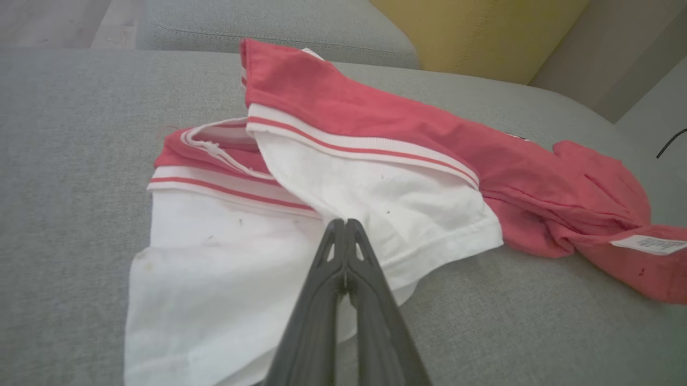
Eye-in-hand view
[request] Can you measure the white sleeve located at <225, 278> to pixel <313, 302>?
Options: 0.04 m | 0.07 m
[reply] 0.07 m
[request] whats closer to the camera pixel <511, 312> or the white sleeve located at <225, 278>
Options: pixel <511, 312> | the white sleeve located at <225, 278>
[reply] the white sleeve located at <225, 278>
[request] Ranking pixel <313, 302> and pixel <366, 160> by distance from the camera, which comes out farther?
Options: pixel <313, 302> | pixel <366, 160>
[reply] pixel <366, 160>
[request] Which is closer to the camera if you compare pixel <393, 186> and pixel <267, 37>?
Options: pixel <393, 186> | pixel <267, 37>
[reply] pixel <393, 186>
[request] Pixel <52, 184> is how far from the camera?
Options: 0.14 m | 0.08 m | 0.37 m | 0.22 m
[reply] 0.14 m
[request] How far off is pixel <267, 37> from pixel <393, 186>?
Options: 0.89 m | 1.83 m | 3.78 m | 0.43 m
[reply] 0.43 m
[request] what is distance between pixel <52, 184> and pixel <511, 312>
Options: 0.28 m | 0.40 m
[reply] 0.28 m
